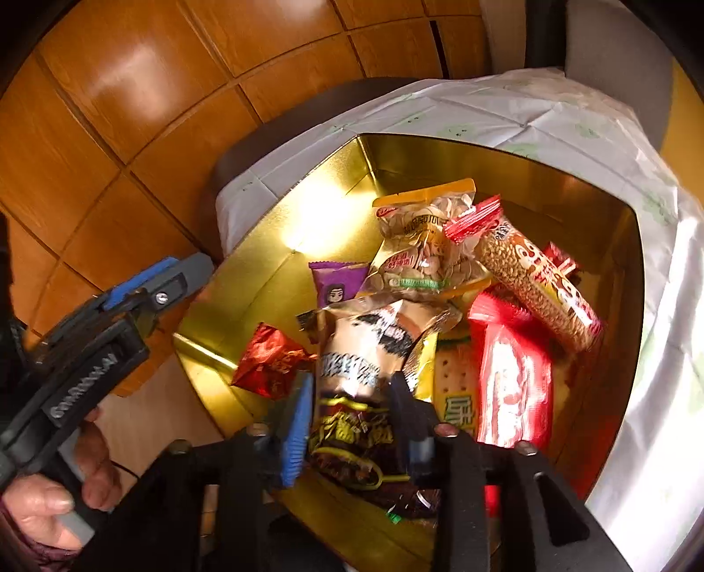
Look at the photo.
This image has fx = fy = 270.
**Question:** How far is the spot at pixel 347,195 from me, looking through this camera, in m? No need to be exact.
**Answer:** About 0.27 meters

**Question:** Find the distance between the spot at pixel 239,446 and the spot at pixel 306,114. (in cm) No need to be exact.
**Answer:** About 67 centimeters

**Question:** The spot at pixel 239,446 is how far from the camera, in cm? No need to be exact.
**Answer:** About 7 centimeters

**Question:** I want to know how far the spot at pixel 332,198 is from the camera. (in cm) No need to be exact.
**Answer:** About 26 centimeters

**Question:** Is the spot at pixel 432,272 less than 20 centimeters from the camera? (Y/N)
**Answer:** Y

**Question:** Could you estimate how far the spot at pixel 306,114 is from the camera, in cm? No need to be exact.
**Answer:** About 51 centimeters

